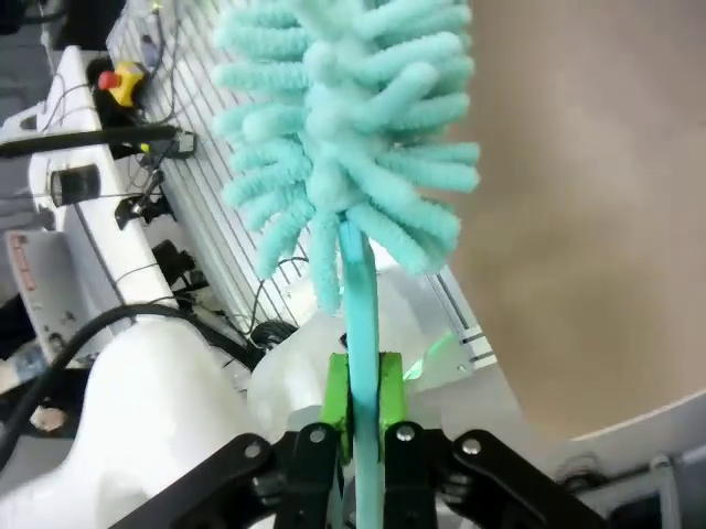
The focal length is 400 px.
1. For this image, determine the depth of the spot at 75,88.
1) 6.3 inches 2) 58.0 inches 3) 13.2 inches 4) 27.6 inches
4
2. Looking at this photo, would you say the spot at 496,76 is nearer to the camera than the spot at 391,466?
1) No 2) Yes
1
3. I'd like the distance from the camera to the spot at 480,122.
1) 12.2 inches 2) 6.2 inches
1
4. Which has the larger depth value, the spot at 596,342 or the spot at 664,424?
1) the spot at 664,424 2) the spot at 596,342
1
5. What's the depth to the spot at 653,344?
1) 10.9 inches 2) 44.4 inches 3) 22.0 inches
1
6. Estimate the true distance between the spot at 75,88 and the spot at 391,466.
1) 20.5 inches 2) 39.9 inches
2
